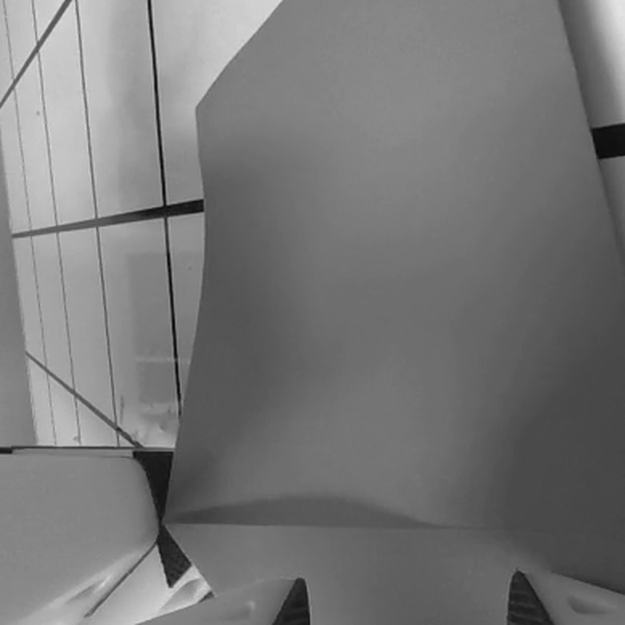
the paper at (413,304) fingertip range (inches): 2.0
